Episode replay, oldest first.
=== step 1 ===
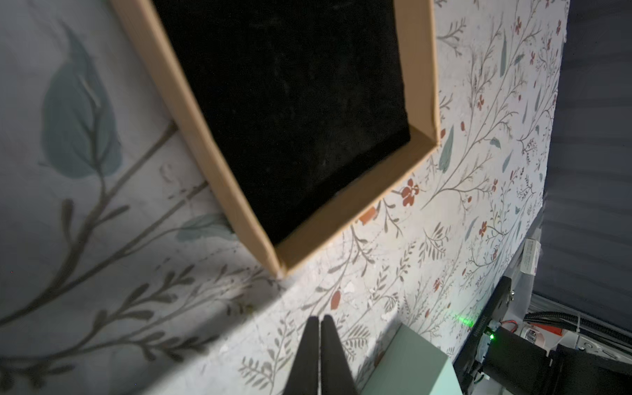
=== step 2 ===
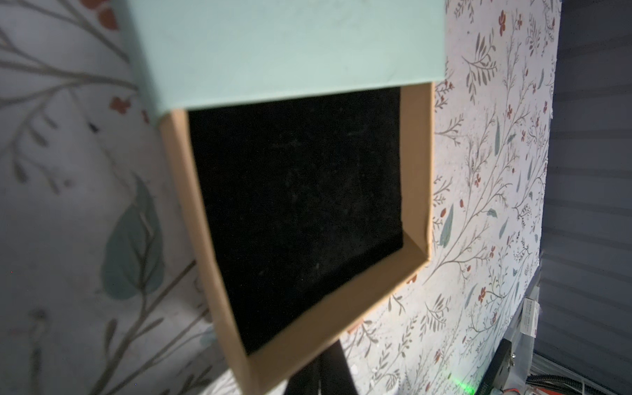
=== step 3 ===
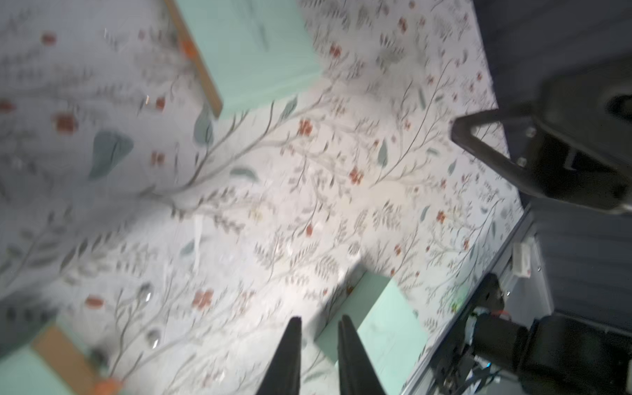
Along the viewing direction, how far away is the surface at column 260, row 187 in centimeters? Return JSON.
{"estimate_cm": 20.5}
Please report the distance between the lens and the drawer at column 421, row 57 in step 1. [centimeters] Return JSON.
{"estimate_cm": 8.9}
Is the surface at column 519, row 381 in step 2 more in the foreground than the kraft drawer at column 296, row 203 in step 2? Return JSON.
{"estimate": false}
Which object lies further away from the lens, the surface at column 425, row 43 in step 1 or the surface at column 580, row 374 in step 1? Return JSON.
{"estimate": "surface at column 580, row 374 in step 1"}
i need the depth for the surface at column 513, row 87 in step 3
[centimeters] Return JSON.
{"estimate_cm": 43.9}
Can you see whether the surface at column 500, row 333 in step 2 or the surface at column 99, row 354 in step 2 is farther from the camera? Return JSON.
{"estimate": "surface at column 500, row 333 in step 2"}
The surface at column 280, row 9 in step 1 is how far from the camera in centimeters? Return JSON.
{"estimate_cm": 7.1}
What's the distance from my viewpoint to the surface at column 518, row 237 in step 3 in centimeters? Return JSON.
{"estimate_cm": 46.7}
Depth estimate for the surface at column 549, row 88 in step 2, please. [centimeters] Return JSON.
{"estimate_cm": 31.3}
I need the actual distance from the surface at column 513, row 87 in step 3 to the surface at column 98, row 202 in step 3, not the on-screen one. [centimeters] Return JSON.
{"estimate_cm": 62.1}
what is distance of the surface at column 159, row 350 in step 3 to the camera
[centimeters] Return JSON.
{"estimate_cm": 16.5}
